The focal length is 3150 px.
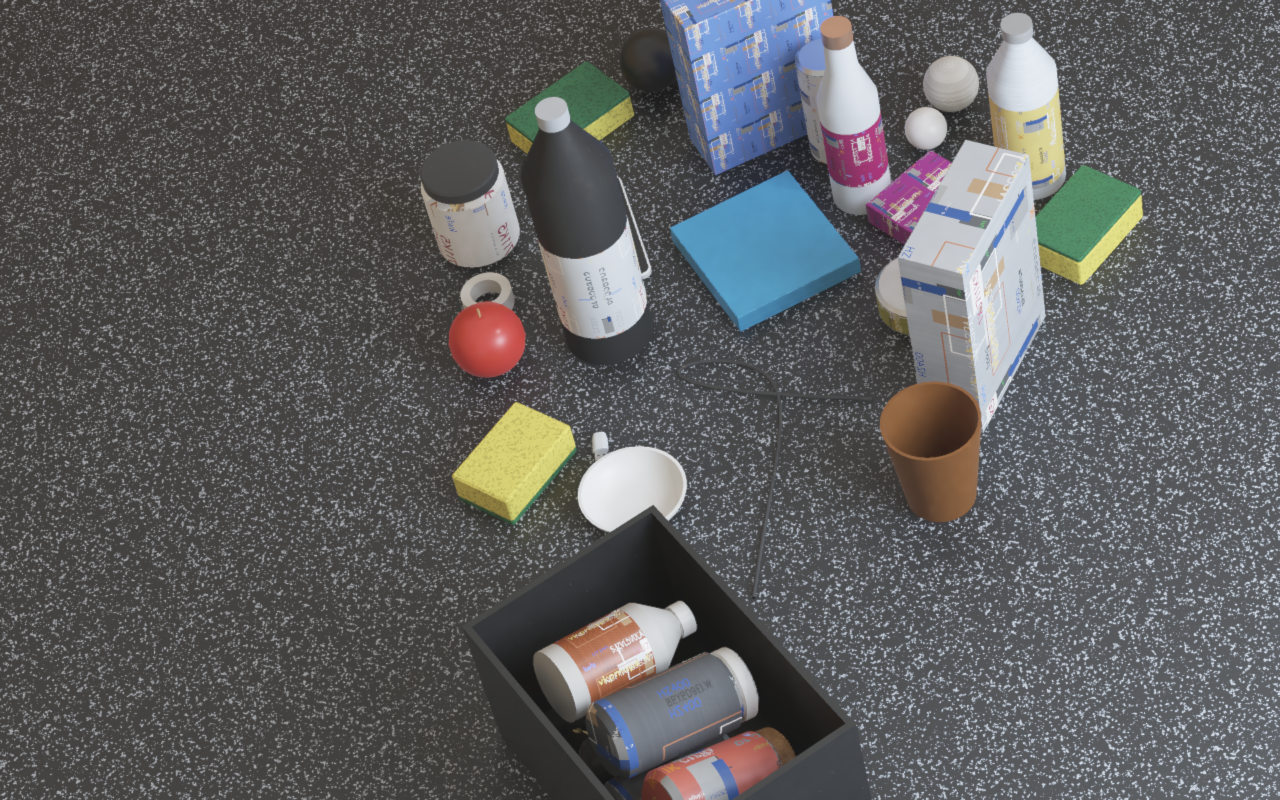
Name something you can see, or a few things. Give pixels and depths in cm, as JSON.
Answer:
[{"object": "plug", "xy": [600, 445], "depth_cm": 300.6}, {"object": "sponge", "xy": [1085, 223], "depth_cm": 304.7}]

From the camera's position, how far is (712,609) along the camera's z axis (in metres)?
2.74

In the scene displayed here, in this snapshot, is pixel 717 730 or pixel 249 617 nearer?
pixel 717 730

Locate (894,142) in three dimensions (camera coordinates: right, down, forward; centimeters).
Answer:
(26.0, -26.3, 321.3)

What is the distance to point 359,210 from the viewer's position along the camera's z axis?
3278mm

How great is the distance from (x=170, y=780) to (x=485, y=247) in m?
0.65

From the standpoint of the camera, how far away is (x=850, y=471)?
2.95m

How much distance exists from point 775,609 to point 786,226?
17.93 inches

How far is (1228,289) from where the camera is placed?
9.888 ft

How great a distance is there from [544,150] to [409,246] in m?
0.38

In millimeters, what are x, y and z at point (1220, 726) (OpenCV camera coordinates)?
(498, 280, 2702)

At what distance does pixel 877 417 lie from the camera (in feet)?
9.79

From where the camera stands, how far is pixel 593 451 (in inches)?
118.39

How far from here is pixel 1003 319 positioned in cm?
291.7

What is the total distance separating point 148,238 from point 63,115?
0.23 m

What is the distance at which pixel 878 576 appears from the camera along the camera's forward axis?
112.77 inches

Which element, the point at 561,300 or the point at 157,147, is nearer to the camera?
the point at 561,300
